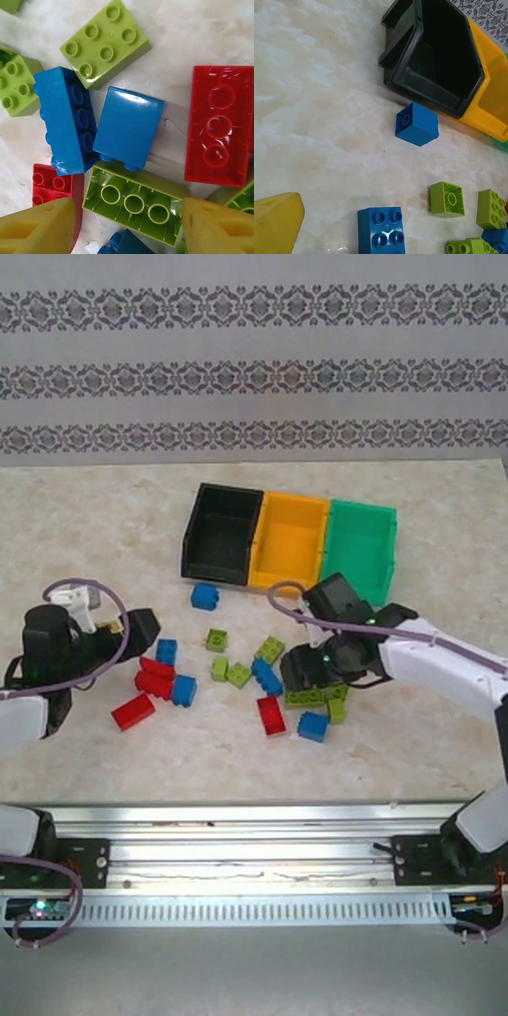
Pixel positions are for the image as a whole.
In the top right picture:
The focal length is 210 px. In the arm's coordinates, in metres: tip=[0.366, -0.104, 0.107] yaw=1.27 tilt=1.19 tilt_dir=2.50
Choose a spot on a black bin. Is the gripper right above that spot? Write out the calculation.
Black bin: pixel (424, 87)
Going straight down, the gripper lands at: (325, 230)
Error right in the picture: about 0.066 m
Error up in the picture: about 0.156 m
Picture right, in the arm's axes = (cos(yaw), sin(yaw)) = (cos(1.27), sin(1.27)) = (0.296, 0.955)
Picture up, in the arm's axes = (-sin(yaw), cos(yaw)) = (-0.955, 0.296)
Move = error right * picture right + error up * picture up = 0.066 * (0.296, 0.955) + 0.156 * (-0.955, 0.296) = (-0.129, 0.109) m
Goal = tip + move = (0.366, -0.104) + (-0.129, 0.109) = (0.237, 0.005) m
Length of the move = sqrt((-0.129)^2 + 0.109^2) = 0.169 m
Lined up (within 0.02 m)? 0.169 >= 0.02, so no
